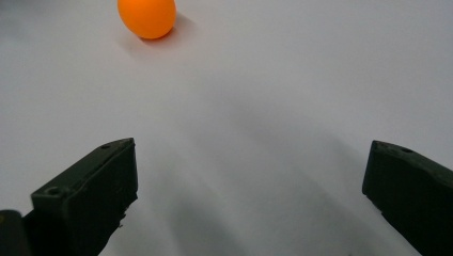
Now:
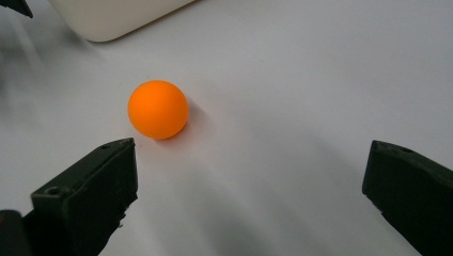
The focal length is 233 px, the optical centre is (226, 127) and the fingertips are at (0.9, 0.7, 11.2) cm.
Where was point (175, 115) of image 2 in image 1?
[163, 17]
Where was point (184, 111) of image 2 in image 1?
[171, 15]
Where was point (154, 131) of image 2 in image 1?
[142, 30]
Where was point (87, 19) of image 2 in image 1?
out of view
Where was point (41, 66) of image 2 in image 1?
out of view
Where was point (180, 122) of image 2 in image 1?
[167, 24]
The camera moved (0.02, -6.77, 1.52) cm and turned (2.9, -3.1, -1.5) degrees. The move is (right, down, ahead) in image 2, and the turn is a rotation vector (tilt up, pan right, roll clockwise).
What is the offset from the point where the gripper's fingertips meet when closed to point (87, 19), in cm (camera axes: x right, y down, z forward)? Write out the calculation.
Match in image 1: out of view, so can't triangulate
Depth by eye ≈ 21.6 cm
Right of the camera ≈ -13.0 cm
Down from the camera ≈ -10.2 cm
Offset = (right, down, depth) - fingertips = (-13.0, -10.2, 21.6) - (0.9, 0.7, 11.2) = (-13.9, -10.9, 10.4) cm
Is that point where the fingertips would close? no
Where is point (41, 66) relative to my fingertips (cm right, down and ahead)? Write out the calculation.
Match in image 1: out of view, so can't triangulate
Depth by eye ≈ 23.5 cm
Right of the camera ≈ -18.9 cm
Down from the camera ≈ -6.3 cm
Offset = (right, down, depth) - fingertips = (-18.9, -6.3, 23.5) - (0.9, 0.7, 11.2) = (-19.8, -7.0, 12.3) cm
Is that point where the fingertips would close? no
